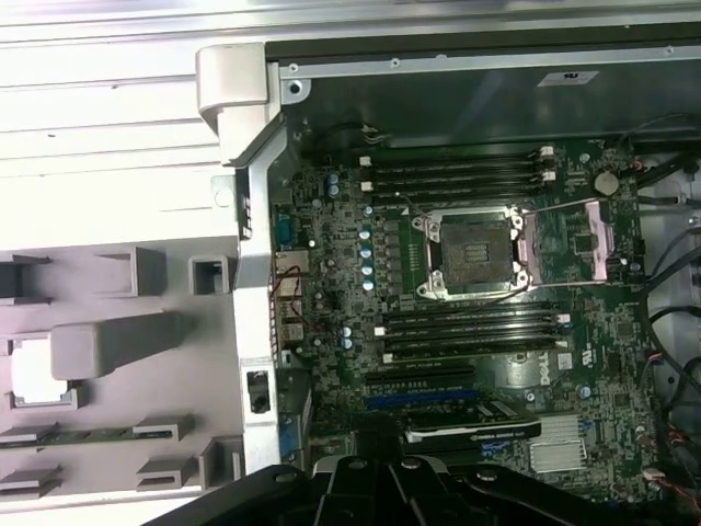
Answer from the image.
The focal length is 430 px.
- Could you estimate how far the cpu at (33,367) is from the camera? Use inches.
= 14
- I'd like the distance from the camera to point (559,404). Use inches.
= 14
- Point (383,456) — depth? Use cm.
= 13
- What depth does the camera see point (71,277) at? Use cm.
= 36
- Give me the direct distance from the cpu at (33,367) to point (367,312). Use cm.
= 27
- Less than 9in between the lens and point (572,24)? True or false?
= False
